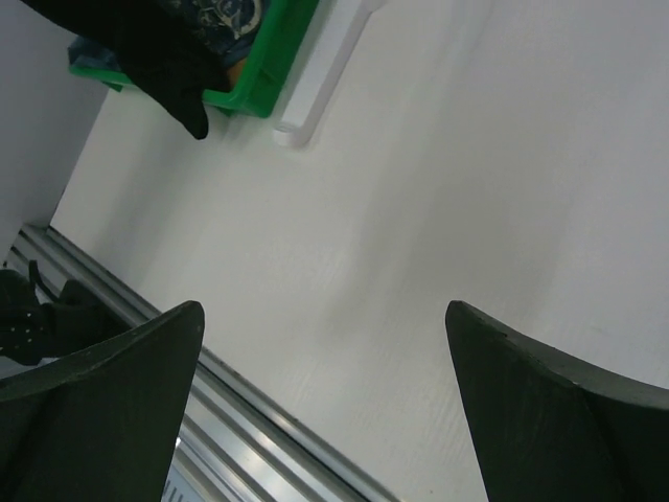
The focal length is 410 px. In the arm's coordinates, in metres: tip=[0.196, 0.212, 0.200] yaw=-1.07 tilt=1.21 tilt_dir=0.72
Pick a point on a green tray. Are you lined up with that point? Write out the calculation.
Green tray: pixel (254, 96)
Going straight down, the gripper lands at: (447, 342)
Gap right in the image: about -0.168 m
Gap up in the image: about 0.247 m
Image right, in the arm's axes = (cos(yaw), sin(yaw)) = (cos(-1.07), sin(-1.07)) = (0.480, -0.877)
Image up, in the arm's axes = (-sin(yaw), cos(yaw)) = (0.877, 0.480)
Move = gap right * image right + gap up * image up = -0.168 * (0.480, -0.877) + 0.247 * (0.877, 0.480) = (0.136, 0.266) m
Target = tip + move = (0.196, 0.212) + (0.136, 0.266) = (0.332, 0.478) m
Distance to move = sqrt(0.136^2 + 0.266^2) = 0.299 m
Lined up (within 0.02 m)? 0.299 >= 0.02, so no
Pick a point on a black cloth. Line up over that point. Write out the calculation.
Black cloth: pixel (168, 63)
Going straight down, the gripper lands at: (447, 342)
Gap right in the image: about -0.259 m
Gap up in the image: about 0.297 m
Image right, in the arm's axes = (cos(yaw), sin(yaw)) = (cos(-1.07), sin(-1.07)) = (0.480, -0.877)
Image up, in the arm's axes = (-sin(yaw), cos(yaw)) = (0.877, 0.480)
Move = gap right * image right + gap up * image up = -0.259 * (0.480, -0.877) + 0.297 * (0.877, 0.480) = (0.136, 0.370) m
Target = tip + move = (0.196, 0.212) + (0.136, 0.370) = (0.332, 0.582) m
Distance to move = sqrt(0.136^2 + 0.370^2) = 0.394 m
Lined up to begin with (within 0.02 m)? 0.394 >= 0.02, so no
